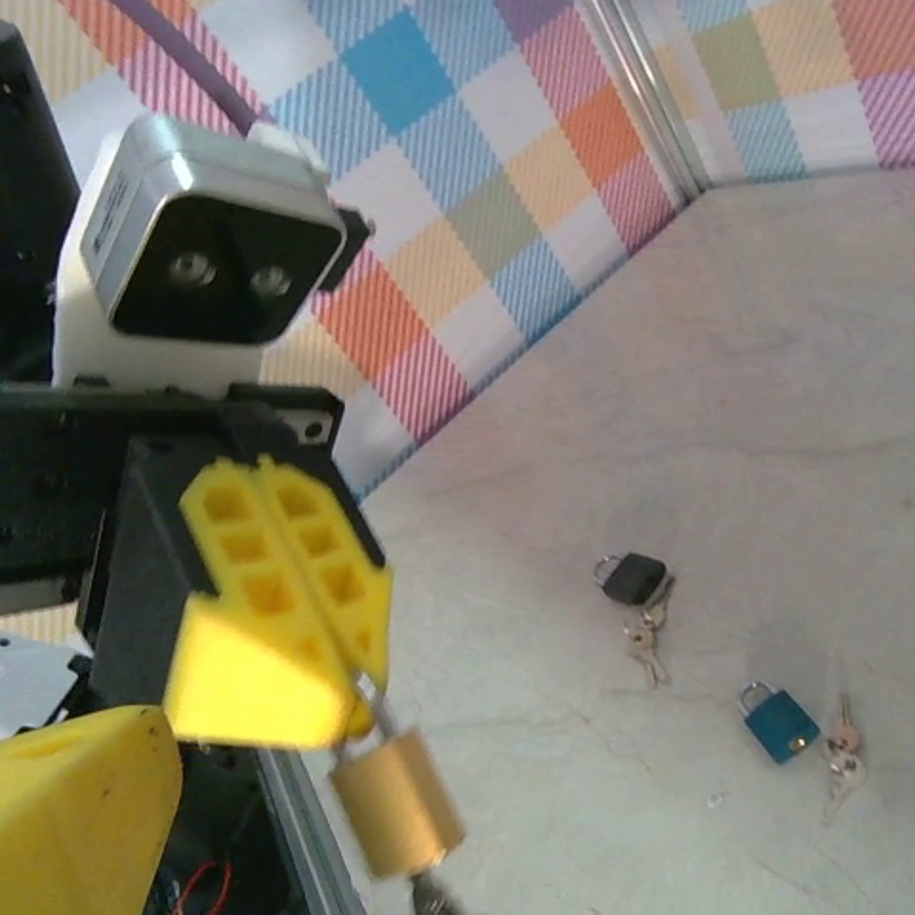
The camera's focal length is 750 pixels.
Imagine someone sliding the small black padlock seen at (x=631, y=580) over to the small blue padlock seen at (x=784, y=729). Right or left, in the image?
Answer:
Right.
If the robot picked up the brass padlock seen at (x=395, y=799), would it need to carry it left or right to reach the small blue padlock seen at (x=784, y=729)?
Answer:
Right.
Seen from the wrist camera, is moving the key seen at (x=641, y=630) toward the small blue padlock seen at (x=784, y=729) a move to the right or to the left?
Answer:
Right.
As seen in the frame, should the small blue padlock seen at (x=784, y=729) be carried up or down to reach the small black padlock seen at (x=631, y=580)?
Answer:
Up.
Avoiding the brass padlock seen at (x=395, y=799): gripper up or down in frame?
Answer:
Up.
